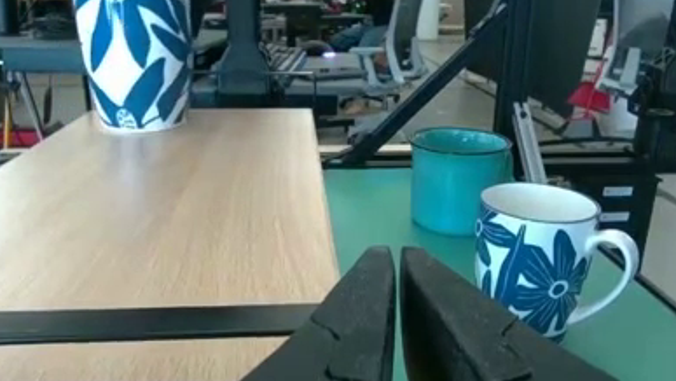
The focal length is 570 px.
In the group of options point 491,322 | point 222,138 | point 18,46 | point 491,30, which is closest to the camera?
point 491,322

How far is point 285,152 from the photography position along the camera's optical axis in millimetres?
372

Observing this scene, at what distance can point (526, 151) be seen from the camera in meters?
0.712

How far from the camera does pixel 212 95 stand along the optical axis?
28.19 inches

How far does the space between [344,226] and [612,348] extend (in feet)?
0.969

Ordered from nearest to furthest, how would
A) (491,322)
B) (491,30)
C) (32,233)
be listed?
(491,322), (32,233), (491,30)

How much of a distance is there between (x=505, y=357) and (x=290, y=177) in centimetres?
26.6

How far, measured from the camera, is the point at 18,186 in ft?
1.012

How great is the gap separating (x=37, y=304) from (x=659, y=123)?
29.79 inches

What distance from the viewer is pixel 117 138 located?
1.335ft

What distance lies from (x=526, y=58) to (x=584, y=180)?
0.186m

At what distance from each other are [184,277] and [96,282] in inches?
1.25

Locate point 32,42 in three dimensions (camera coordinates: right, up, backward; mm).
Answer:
(-623, 302, -1144)

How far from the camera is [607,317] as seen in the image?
0.457 meters

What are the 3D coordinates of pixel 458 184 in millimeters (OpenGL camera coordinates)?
(126, 7, -590)

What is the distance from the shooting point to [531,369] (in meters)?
0.062

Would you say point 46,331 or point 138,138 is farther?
point 138,138

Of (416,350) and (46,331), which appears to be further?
(46,331)

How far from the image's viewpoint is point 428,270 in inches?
3.63

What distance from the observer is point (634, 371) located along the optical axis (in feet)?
1.297

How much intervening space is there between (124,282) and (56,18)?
48.24 inches

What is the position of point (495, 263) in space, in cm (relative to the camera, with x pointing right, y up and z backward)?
(11.1, -5.1, -39.9)

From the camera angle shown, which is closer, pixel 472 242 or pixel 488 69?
pixel 472 242
